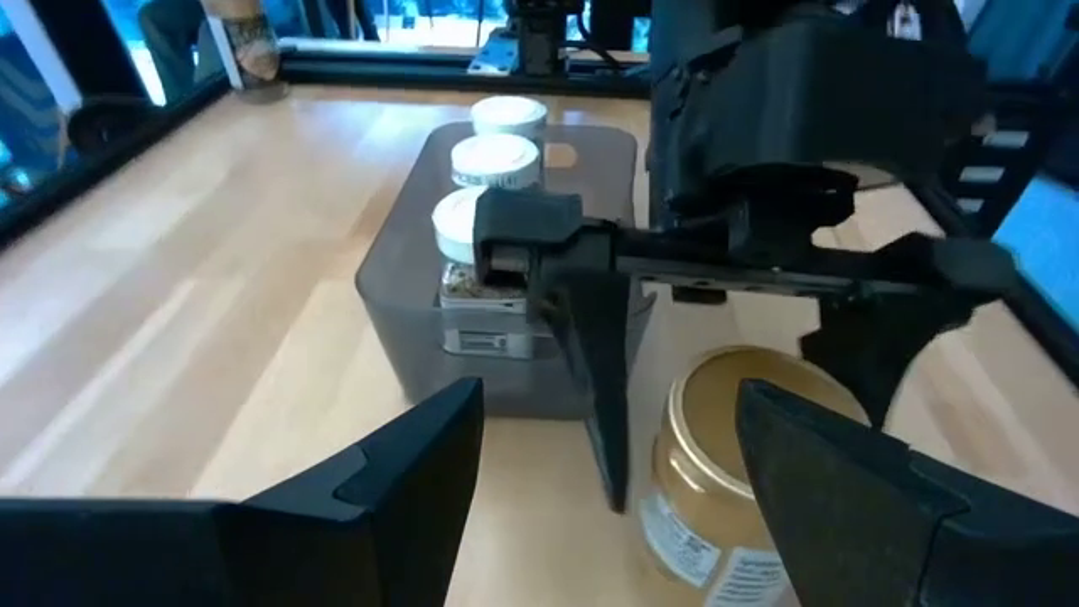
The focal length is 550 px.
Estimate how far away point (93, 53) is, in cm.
110.8
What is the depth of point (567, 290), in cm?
16.7
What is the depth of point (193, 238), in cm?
41.3
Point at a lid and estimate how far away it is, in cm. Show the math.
Position in the image: (496, 159)
Edges: (452, 161), (538, 161)
Apparent span = 538 - 452 = 86 px
True span: about 4.3 cm
Depth = focal length * true span / apparent span = 550 * 4.3 / 86 = 27.5 cm
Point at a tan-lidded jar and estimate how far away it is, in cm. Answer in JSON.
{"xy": [713, 567], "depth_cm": 16.7}
